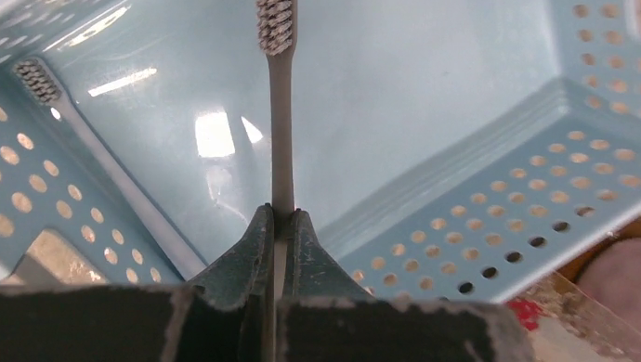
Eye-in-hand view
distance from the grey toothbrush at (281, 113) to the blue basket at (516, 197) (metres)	0.175
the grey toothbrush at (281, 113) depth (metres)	0.123
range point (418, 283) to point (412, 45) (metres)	0.131
